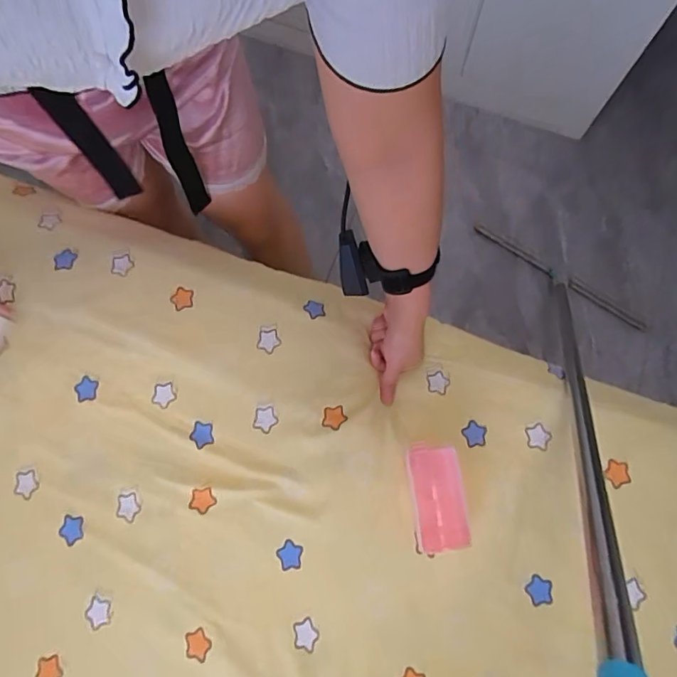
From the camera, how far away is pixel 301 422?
0.595 meters

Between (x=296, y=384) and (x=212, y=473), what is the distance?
0.480 feet

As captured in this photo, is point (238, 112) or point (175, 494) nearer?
point (175, 494)

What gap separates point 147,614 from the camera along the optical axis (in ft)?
1.786

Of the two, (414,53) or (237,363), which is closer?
(414,53)

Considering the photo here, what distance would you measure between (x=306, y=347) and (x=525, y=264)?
0.812 meters

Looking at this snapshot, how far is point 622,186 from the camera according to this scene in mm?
1190

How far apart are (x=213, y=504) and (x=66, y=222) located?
433mm

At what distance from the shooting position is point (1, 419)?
60.1 centimetres

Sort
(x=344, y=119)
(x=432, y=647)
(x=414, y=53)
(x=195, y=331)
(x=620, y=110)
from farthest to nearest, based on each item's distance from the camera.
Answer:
(x=620, y=110) → (x=195, y=331) → (x=432, y=647) → (x=344, y=119) → (x=414, y=53)

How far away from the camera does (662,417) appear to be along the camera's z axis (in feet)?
2.123

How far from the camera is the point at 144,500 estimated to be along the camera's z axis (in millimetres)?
576

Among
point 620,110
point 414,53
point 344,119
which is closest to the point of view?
point 414,53

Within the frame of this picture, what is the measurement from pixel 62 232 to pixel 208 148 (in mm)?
232

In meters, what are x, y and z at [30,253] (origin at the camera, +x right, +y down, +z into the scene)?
(-0.415, -0.115, 0.657)

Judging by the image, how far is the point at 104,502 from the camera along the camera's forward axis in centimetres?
57.8

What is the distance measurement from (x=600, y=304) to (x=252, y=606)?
3.367 ft

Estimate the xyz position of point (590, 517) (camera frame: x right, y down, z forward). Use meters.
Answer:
(0.191, 0.136, 0.369)

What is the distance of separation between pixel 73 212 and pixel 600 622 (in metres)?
0.737

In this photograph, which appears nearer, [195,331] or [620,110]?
[195,331]

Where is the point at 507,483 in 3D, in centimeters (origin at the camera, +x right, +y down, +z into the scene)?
(19.8, 17.0, 57.2)

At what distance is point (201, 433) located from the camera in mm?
594

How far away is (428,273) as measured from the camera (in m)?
0.517
